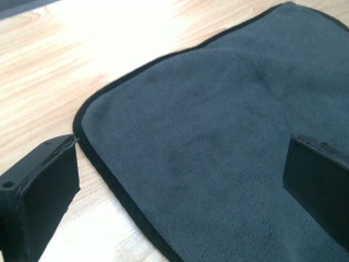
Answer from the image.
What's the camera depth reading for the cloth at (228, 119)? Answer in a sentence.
It's about 242 mm away.
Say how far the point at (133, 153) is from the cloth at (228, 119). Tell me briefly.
Close to 101 mm.
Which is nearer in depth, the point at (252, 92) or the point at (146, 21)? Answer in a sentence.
The closer one is the point at (252, 92).
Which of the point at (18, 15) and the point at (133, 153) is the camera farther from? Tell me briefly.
Looks like the point at (18, 15).
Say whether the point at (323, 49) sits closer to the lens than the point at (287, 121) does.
no
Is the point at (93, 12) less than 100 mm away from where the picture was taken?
no
